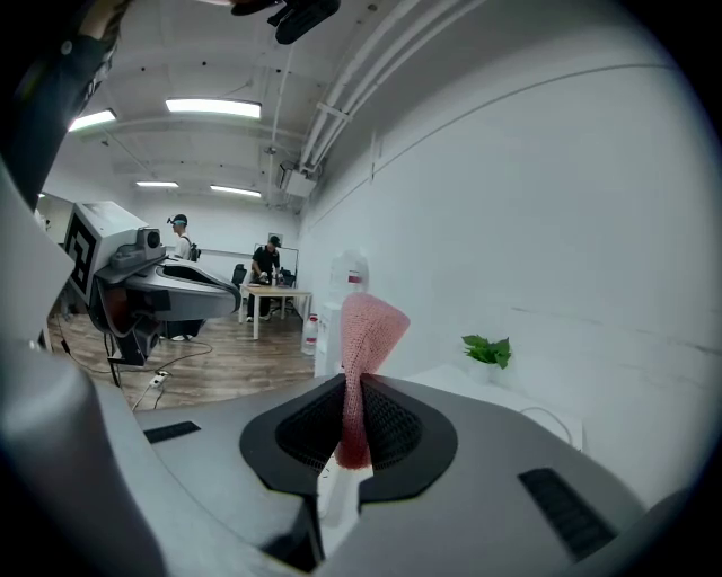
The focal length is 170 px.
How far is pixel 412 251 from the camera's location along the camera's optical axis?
1.033 meters

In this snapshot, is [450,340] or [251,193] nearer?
[450,340]

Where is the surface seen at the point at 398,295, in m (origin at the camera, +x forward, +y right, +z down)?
(1.113, 0.256, 0.036)

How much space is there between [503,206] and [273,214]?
5.301 metres

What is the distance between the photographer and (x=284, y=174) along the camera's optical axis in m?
2.644

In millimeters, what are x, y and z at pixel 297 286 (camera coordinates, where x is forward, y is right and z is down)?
(4336, -1651, -97)

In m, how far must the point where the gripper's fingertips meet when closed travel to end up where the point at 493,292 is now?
0.749

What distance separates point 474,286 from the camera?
68.0 centimetres

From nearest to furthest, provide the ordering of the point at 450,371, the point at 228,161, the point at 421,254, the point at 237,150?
1. the point at 450,371
2. the point at 421,254
3. the point at 237,150
4. the point at 228,161

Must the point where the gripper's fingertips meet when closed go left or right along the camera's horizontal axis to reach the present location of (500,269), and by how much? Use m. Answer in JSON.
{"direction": "right", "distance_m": 0.580}

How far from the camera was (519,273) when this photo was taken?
0.513m

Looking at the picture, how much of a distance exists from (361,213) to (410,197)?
0.679 meters

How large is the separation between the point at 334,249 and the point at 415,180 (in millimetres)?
1407

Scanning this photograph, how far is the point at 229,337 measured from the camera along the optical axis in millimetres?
2180

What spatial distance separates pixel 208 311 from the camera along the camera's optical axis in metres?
0.126

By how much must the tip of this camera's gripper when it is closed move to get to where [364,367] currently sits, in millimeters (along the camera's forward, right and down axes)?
(0, 10, -2)

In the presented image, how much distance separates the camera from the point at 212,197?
3.519 m

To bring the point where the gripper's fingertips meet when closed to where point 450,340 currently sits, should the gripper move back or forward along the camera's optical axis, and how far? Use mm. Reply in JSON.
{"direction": "forward", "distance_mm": 652}

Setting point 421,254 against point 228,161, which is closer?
point 421,254

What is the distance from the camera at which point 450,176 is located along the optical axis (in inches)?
30.83

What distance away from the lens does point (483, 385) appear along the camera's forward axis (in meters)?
0.529

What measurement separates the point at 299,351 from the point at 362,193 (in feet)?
7.148

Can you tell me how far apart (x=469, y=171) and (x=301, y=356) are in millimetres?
2470

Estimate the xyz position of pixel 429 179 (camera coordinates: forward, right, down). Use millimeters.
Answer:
(918, 433, -696)

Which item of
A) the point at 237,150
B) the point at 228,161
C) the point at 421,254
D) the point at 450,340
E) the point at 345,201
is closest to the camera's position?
the point at 450,340

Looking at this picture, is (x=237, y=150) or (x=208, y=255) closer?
(x=237, y=150)

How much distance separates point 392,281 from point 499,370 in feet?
2.713
